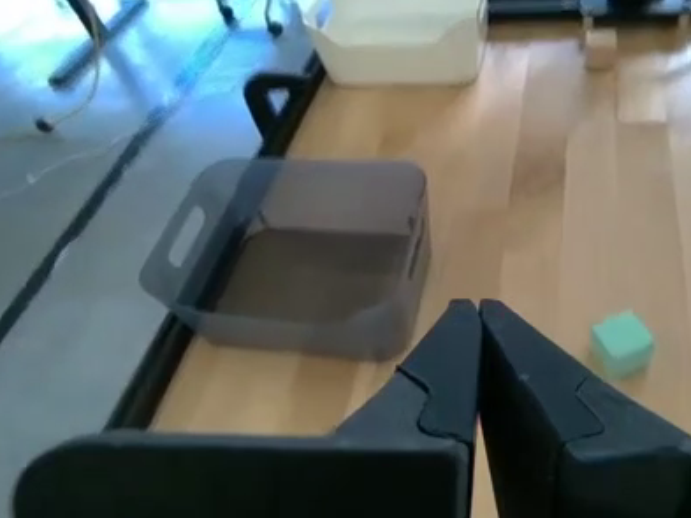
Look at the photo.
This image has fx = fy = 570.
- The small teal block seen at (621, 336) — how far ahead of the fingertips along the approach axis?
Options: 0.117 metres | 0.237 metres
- 0.237 metres
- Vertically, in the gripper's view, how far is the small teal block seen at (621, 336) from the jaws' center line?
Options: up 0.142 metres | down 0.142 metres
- down 0.142 metres
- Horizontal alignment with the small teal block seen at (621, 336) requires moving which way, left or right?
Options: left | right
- right
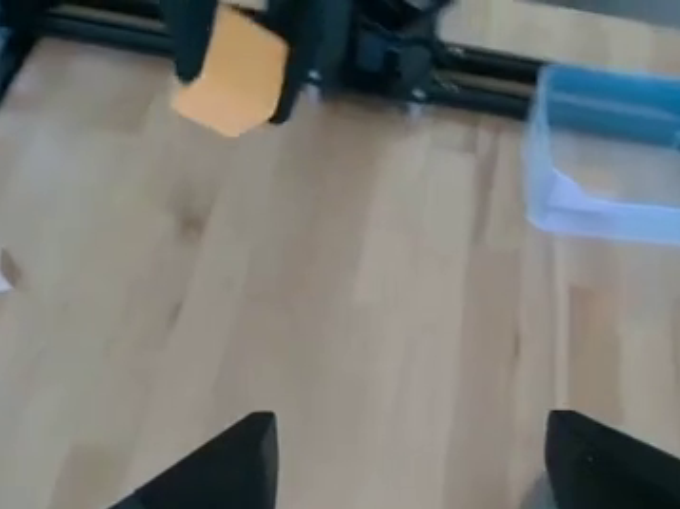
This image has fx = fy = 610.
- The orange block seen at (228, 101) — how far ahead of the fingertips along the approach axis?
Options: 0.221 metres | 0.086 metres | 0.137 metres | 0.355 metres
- 0.137 metres
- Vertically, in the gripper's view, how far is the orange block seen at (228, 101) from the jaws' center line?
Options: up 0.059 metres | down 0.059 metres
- up 0.059 metres
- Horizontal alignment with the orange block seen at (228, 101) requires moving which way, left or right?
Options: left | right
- left
